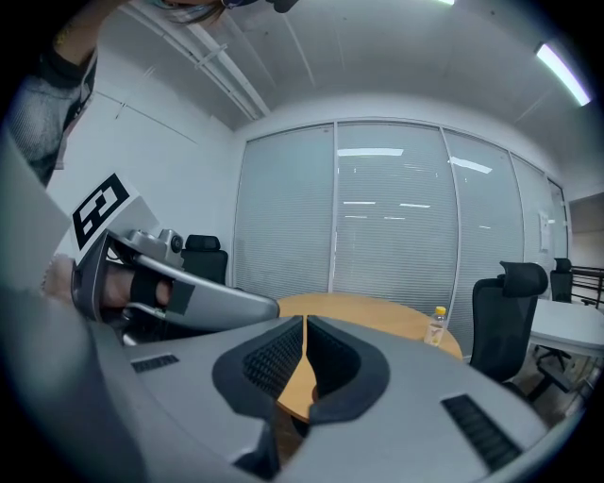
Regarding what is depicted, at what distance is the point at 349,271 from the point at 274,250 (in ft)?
2.325

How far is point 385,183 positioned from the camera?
1.035 meters

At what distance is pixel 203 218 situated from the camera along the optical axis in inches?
51.92

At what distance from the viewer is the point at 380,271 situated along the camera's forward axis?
105.3 centimetres

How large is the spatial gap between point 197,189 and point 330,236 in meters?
1.412

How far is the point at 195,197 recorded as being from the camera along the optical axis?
1209 mm

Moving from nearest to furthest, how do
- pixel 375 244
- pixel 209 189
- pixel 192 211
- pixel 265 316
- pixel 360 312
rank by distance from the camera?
pixel 265 316
pixel 360 312
pixel 375 244
pixel 192 211
pixel 209 189

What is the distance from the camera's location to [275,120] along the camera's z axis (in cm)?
134.6

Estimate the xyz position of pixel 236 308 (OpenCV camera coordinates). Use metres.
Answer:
(-0.040, 0.037, 0.076)

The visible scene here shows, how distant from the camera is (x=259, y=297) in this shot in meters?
0.086

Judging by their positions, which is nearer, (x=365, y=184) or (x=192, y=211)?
(x=365, y=184)

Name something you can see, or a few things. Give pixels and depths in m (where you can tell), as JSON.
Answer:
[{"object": "table", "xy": [377, 314], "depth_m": 0.711}, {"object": "bottle", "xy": [435, 325]}]

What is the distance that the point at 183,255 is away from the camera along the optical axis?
110.1 centimetres

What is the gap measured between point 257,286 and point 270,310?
4.712 feet

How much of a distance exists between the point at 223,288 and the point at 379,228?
119.2 centimetres

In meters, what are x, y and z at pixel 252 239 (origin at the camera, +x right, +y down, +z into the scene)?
(-0.524, -0.064, 1.407)

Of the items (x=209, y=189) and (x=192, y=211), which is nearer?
(x=192, y=211)

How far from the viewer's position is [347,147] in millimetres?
1121
